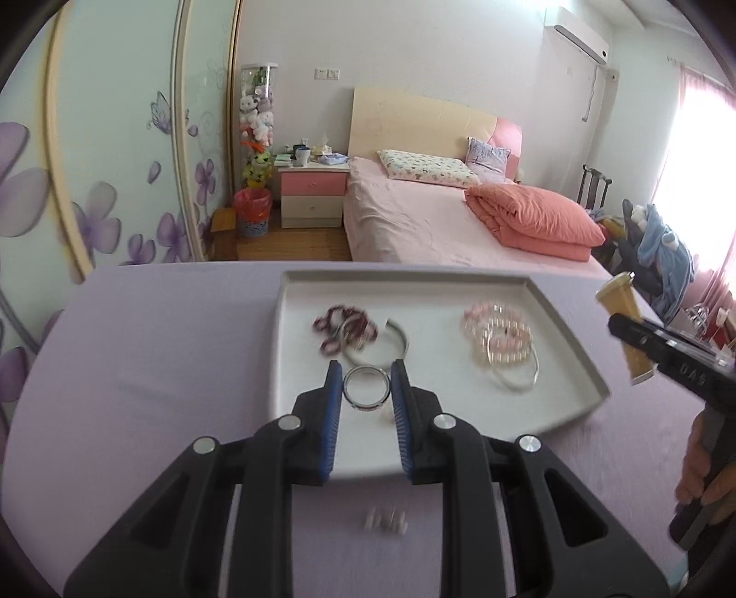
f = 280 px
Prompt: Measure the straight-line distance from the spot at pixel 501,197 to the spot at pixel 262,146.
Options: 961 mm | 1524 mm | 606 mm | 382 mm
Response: 1524 mm

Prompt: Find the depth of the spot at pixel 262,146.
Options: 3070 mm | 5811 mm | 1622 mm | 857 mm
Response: 1622 mm

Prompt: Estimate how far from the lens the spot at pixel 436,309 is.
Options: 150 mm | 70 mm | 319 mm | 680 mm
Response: 319 mm

